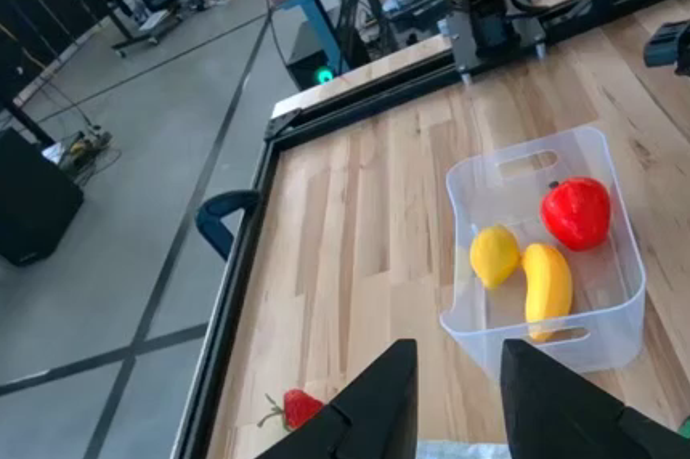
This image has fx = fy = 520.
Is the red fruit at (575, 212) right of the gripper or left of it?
Right
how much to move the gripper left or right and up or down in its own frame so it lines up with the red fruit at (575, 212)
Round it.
12 centimetres to the right and 4 centimetres down
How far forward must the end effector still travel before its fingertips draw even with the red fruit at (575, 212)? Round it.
Approx. 33 centimetres
